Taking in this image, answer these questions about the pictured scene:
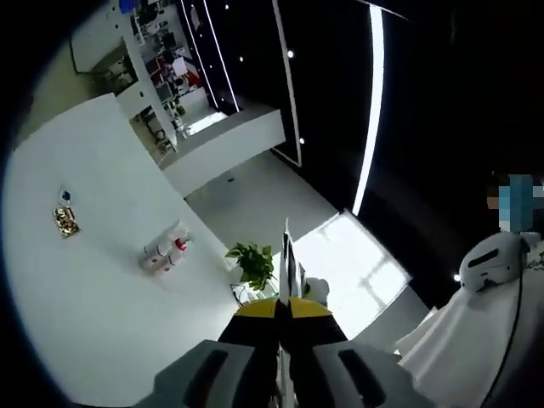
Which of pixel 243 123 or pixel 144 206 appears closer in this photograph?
pixel 144 206

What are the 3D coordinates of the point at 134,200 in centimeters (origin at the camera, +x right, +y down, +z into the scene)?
(-53.1, -5.5, 49.0)

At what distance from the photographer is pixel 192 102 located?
14.929 ft

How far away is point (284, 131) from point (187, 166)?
1893mm

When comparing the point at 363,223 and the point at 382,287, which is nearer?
the point at 382,287

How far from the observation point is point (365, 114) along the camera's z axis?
1840 millimetres

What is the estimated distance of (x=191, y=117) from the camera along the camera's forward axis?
187.83 inches

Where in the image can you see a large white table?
(93, 306)

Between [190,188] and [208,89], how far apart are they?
4370mm

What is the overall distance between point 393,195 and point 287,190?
194.0cm

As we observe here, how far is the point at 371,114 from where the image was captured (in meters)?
1.344

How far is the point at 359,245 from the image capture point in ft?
8.813

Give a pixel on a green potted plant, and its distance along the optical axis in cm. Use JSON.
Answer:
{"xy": [254, 264], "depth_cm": 118.2}

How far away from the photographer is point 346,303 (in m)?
2.210

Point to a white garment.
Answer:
(476, 348)

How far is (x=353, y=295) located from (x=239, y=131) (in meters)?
3.057

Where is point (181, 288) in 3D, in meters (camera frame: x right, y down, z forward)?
(-0.343, 0.252, 0.512)

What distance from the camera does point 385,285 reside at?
226.1 cm

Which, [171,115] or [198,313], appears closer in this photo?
[198,313]

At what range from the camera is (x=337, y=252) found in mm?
2673
